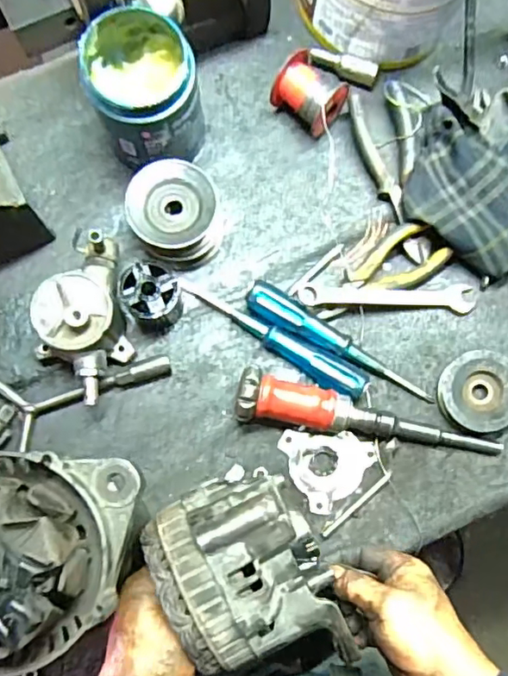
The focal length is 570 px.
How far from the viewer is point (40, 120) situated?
23.61 inches

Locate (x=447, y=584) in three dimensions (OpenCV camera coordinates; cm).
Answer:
(41.4, 52.6, 111.8)

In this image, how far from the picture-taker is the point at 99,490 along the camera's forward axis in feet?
1.188

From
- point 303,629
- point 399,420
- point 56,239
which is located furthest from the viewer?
point 56,239

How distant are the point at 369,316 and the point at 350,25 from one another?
0.269 metres

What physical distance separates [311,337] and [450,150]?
21.3cm

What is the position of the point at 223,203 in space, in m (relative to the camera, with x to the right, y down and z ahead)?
(-0.026, -0.124, 0.579)

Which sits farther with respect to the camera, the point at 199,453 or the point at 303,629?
the point at 199,453

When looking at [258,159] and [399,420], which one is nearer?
[399,420]

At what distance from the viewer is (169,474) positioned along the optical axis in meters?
0.517

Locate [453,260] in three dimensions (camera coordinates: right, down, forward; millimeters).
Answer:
(195, -70, 553)

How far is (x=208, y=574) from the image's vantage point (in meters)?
0.368

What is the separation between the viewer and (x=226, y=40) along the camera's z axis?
2.011 ft

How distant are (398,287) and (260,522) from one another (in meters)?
0.276

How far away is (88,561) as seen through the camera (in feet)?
1.179

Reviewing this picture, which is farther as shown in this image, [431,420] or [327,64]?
[327,64]

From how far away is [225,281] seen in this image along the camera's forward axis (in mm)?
560

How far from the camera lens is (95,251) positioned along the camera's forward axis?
0.528 metres

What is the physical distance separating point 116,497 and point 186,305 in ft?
0.769

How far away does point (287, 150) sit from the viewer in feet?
1.945

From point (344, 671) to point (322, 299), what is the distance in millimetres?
351

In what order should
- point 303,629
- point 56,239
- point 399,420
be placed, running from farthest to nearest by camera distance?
1. point 56,239
2. point 399,420
3. point 303,629

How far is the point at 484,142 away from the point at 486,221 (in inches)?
3.20
